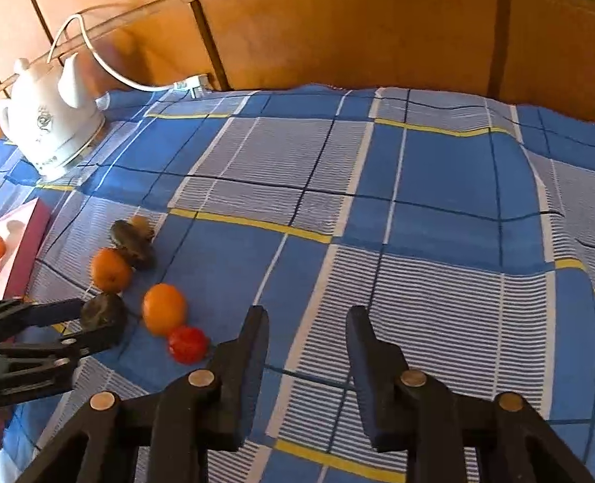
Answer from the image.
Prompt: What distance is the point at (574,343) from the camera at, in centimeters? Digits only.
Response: 15.0

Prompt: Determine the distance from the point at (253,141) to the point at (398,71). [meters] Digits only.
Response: 0.203

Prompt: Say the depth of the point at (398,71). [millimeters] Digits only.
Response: 361

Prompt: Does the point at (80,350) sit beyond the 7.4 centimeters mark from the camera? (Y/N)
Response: Y

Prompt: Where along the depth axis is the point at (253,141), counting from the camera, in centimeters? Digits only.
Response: 34.9

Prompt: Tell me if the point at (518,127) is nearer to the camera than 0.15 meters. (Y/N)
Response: N

